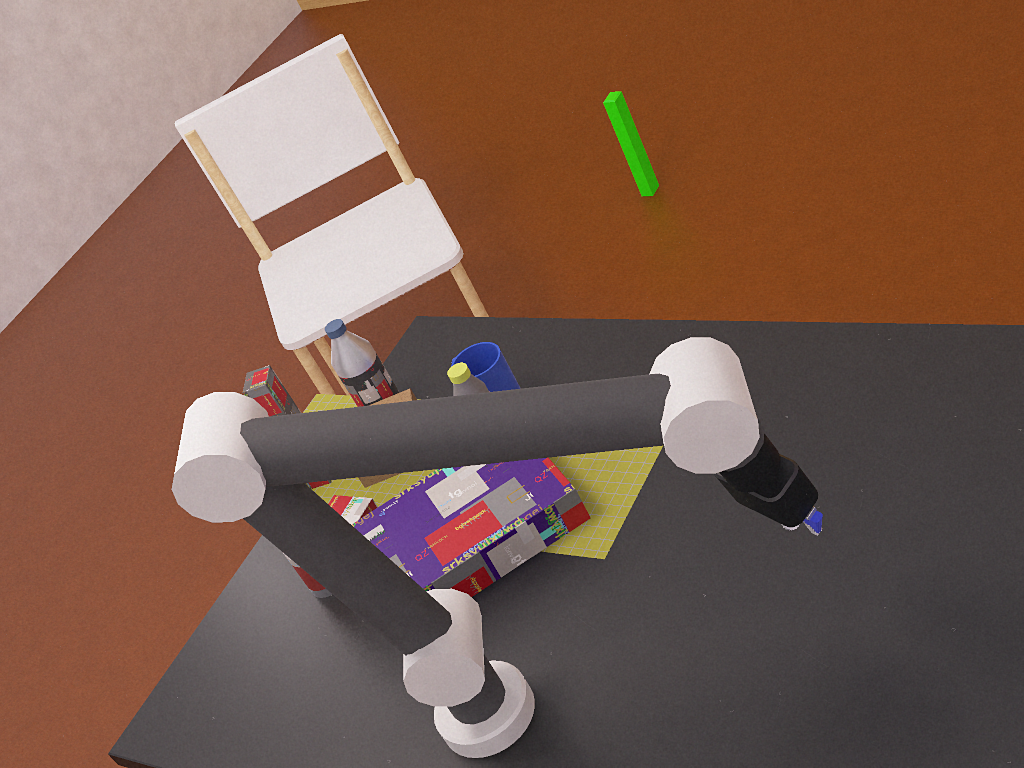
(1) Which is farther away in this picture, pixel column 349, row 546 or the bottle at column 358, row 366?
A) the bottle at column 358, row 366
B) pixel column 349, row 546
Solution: A) the bottle at column 358, row 366
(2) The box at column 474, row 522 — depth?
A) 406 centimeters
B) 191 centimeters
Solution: B) 191 centimeters
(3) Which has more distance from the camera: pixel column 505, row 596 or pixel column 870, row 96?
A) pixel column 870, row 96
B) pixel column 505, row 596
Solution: A) pixel column 870, row 96
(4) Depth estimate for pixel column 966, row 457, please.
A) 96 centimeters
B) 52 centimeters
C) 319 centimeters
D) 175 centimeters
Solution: D) 175 centimeters
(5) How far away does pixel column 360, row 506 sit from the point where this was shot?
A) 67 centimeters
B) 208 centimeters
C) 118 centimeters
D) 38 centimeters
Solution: B) 208 centimeters
